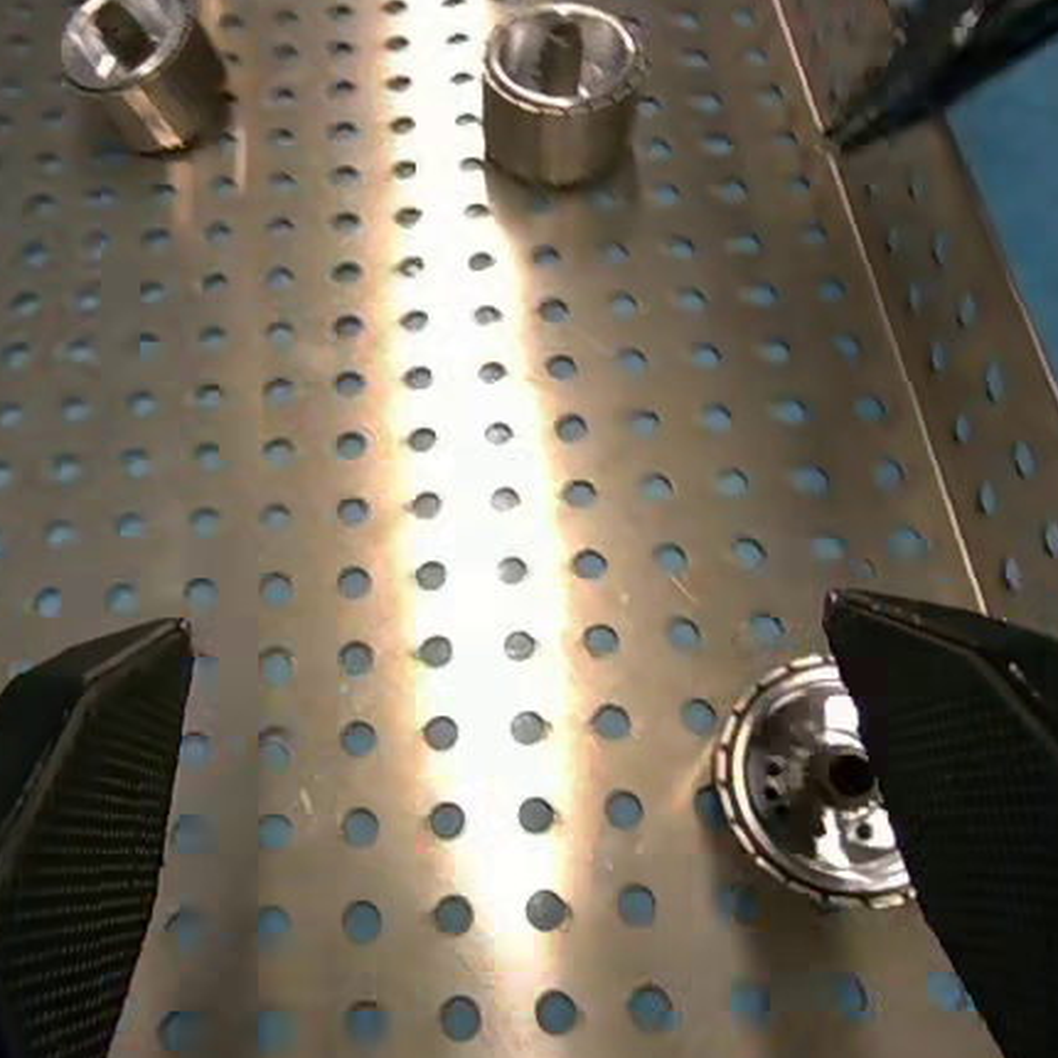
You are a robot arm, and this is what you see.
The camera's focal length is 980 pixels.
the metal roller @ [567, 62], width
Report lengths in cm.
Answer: 3.2 centimeters
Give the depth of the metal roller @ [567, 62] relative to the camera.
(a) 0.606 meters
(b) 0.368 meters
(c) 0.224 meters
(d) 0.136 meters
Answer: c
